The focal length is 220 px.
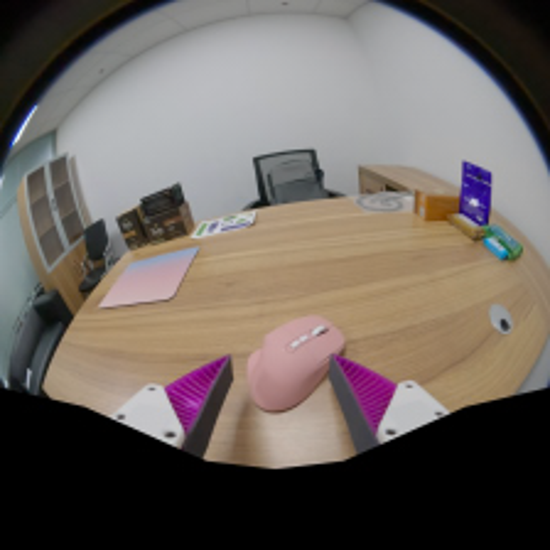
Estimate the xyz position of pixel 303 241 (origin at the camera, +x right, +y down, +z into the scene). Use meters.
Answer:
(0.061, -0.072, 0.469)

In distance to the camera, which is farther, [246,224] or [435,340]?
[246,224]

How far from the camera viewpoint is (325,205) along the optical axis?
25.73 inches

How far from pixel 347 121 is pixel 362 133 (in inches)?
6.54

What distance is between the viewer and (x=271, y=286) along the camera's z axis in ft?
1.18

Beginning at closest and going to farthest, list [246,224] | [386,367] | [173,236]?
[386,367] < [246,224] < [173,236]

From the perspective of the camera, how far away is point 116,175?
1.54 meters

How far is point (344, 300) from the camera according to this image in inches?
11.81

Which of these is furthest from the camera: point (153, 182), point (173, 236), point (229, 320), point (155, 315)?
point (153, 182)

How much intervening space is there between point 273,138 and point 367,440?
6.066 feet

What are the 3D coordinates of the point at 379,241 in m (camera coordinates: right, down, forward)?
(0.221, -0.069, 0.416)

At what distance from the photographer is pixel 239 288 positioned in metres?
0.37

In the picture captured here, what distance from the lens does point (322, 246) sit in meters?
0.43

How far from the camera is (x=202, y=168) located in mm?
1617

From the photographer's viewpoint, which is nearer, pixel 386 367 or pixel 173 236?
pixel 386 367

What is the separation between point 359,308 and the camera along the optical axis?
11.08 inches

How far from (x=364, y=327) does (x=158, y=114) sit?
7.004 ft

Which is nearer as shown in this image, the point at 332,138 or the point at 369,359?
the point at 369,359

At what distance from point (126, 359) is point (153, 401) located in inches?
10.53

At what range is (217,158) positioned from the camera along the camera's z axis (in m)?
1.58

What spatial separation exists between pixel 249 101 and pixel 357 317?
1.79 m

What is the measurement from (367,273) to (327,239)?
0.15m

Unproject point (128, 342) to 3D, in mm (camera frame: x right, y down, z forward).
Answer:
(-254, 118, 294)
